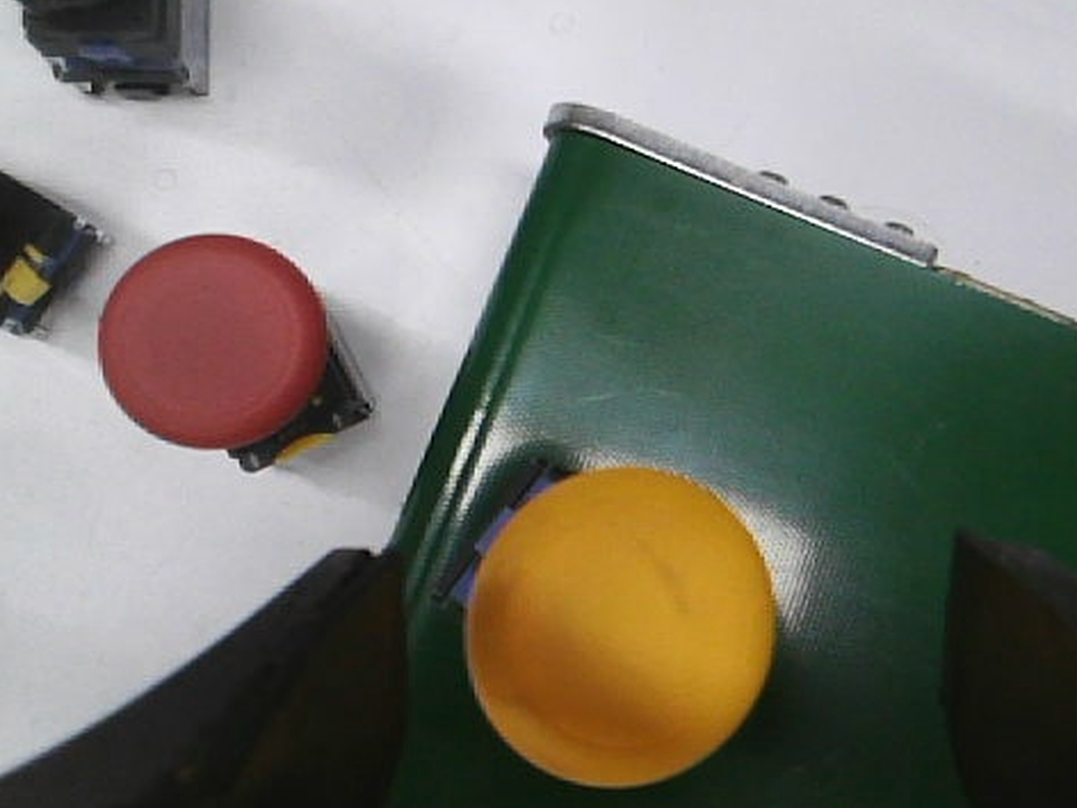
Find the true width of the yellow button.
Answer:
It's about 3.8cm across.
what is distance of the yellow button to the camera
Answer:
Approximately 13.0cm.
